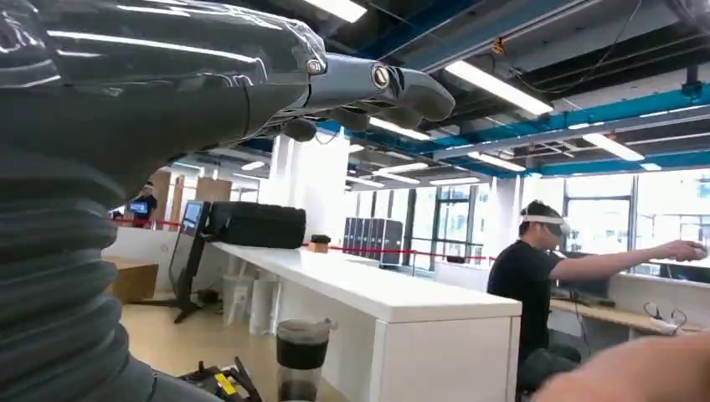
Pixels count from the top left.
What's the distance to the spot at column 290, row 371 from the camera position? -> It's about 58.1 cm away.
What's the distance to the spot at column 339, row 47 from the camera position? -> It's about 348.0 cm away.
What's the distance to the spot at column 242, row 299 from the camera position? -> It's about 109.5 cm away.
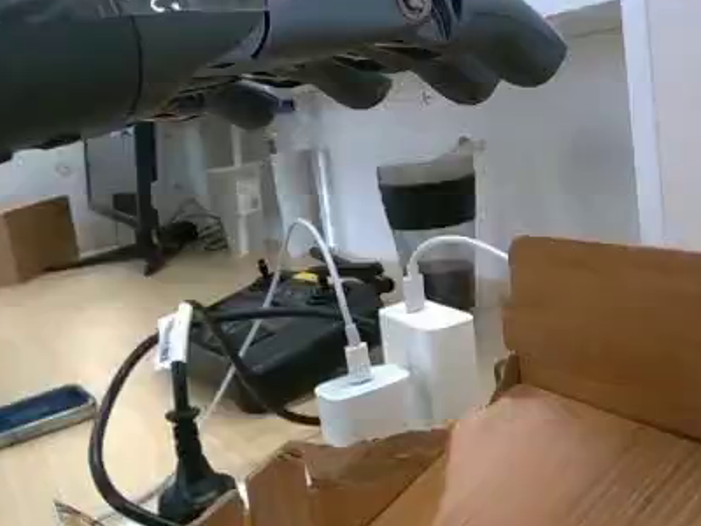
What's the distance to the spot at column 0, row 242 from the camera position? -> It's about 126.7 cm away.
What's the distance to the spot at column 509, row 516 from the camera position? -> It's about 24.2 cm away.
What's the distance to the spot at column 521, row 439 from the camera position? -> It's about 27.4 cm away.
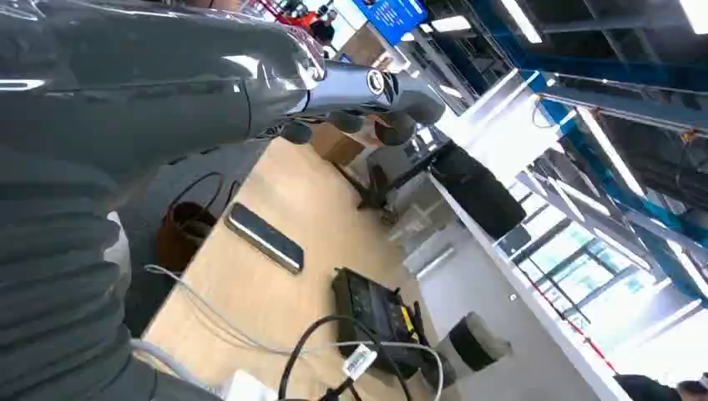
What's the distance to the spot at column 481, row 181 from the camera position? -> It's about 90.2 cm away.
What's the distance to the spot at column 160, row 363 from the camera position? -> It's about 29.4 cm away.
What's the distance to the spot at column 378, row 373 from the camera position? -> It's about 54.1 cm away.
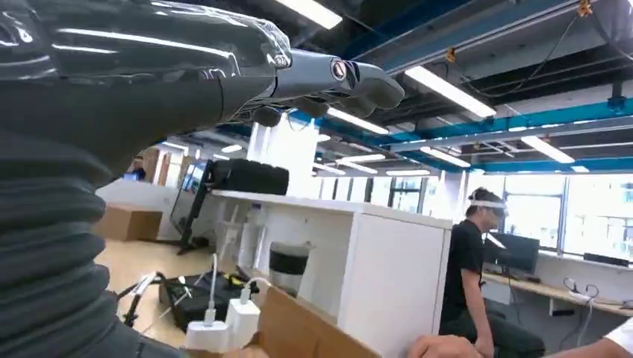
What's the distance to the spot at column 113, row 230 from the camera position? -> It's about 124.4 cm away.
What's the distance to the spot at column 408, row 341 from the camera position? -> It's about 49.1 cm away.
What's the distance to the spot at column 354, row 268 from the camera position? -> It's about 44.1 cm away.
